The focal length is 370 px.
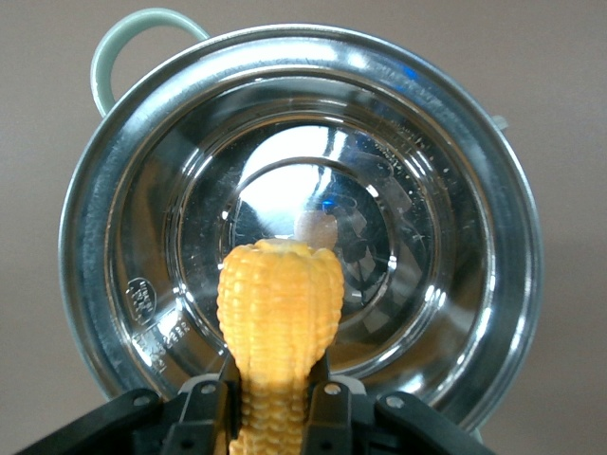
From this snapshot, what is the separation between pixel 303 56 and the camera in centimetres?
17.1

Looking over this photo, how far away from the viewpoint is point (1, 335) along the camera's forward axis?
1.161 feet

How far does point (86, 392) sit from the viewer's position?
1.158 feet

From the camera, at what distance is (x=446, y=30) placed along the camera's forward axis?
0.940ft

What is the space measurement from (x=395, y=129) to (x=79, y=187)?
0.176 metres

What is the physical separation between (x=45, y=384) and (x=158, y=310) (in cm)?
22.5

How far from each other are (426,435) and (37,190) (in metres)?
0.376

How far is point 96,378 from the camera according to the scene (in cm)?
19.2

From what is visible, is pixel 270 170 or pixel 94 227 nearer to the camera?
pixel 94 227

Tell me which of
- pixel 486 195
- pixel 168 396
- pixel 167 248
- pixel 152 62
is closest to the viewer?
pixel 486 195

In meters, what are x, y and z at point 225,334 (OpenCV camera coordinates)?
(-0.029, 0.038, 0.134)

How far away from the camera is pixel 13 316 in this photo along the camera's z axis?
1.149 feet

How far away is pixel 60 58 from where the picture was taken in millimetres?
317

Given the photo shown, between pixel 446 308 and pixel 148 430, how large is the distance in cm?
18.5

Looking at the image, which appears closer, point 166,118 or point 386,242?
point 166,118

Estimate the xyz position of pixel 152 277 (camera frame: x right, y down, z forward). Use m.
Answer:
(-0.099, 0.031, 0.236)

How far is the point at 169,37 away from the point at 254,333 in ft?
0.939

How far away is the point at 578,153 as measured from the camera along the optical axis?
286 mm

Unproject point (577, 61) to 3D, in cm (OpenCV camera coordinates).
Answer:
(20.8, -12.9, 27.9)

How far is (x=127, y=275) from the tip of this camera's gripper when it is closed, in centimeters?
11.4

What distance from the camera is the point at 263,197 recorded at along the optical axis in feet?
0.903

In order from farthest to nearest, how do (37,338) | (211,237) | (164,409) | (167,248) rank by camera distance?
(37,338) > (211,237) > (167,248) > (164,409)

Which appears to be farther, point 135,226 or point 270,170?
point 270,170

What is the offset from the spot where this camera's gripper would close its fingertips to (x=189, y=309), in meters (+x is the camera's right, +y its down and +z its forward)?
(-0.072, -0.002, 0.097)

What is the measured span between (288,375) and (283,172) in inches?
6.71

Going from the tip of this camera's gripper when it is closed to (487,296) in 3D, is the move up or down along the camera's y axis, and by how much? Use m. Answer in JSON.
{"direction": "up", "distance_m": 0.025}

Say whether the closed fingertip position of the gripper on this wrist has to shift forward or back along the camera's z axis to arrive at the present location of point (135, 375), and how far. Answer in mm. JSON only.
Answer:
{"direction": "forward", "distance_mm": 38}
